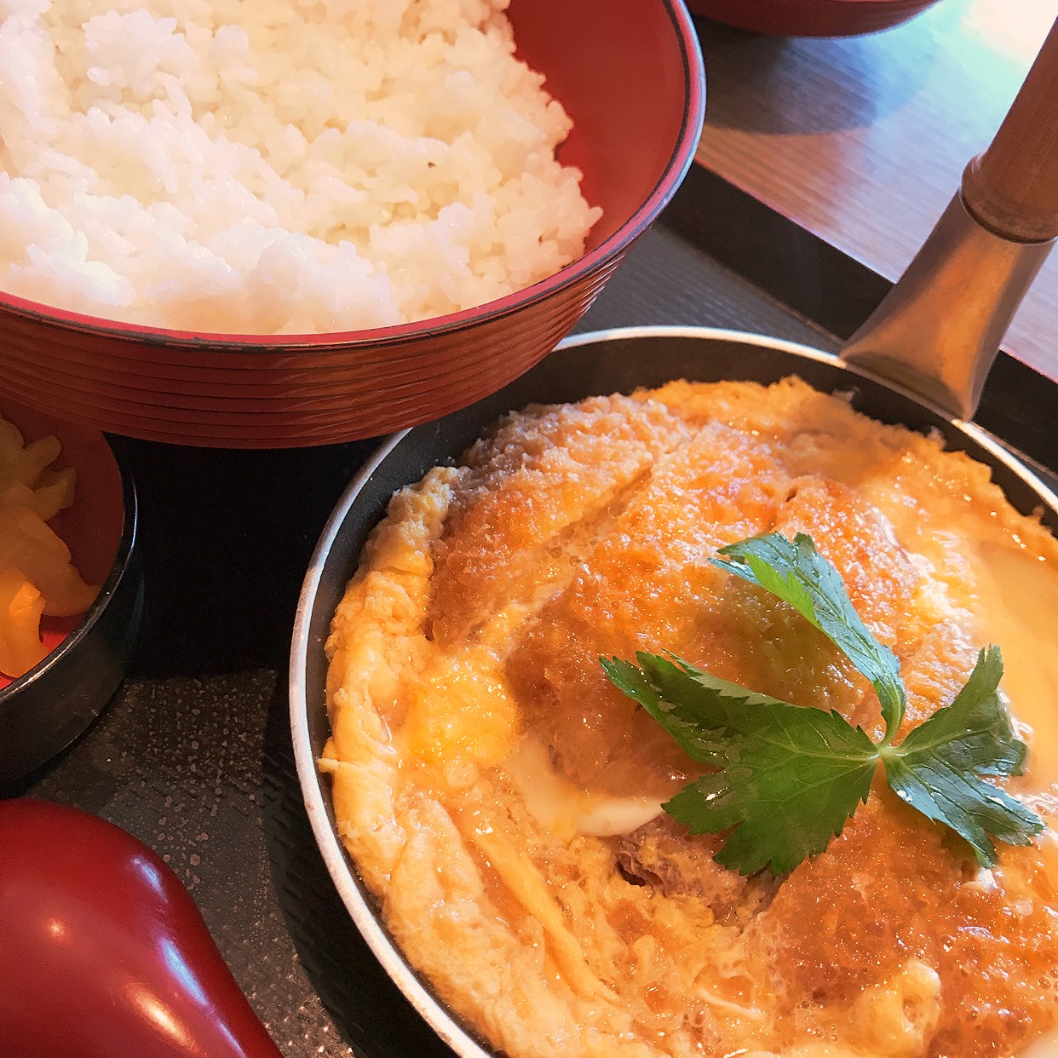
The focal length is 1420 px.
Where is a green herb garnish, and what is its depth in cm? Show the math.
Location: (821, 749)
Edges: (606, 669), (1037, 816)
Apparent size = sqrt((1037 - 606)**2 + (816 - 669)**2) = 455 px
Real size ~ 8.2 cm
Distance from the camera = focal length * real size / apparent size = 1420 * 8.2 / 455 = 25.6 cm
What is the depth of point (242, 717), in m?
0.293
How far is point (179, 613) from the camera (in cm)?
30.2
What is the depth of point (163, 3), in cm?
28.0
